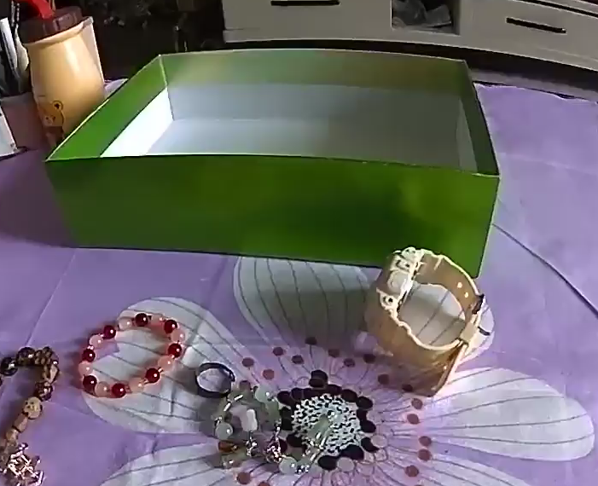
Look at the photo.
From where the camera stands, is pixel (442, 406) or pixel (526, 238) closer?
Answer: pixel (442, 406)
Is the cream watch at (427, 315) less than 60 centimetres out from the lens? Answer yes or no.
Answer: yes
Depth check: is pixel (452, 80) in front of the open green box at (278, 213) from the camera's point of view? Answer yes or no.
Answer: no
